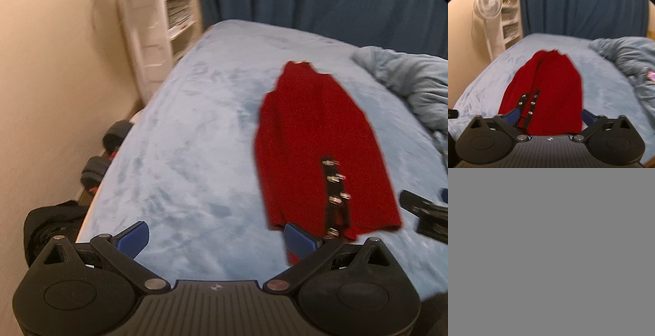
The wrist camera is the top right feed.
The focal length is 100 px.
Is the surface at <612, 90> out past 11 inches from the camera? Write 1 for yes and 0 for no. 1
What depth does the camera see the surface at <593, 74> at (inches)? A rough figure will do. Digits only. 22
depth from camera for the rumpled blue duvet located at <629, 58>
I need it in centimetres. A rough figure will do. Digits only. 49
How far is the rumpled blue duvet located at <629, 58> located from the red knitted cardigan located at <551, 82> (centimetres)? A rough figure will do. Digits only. 58
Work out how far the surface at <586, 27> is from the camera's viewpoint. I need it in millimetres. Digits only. 1115
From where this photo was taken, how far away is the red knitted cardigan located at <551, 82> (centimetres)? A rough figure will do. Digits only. 42
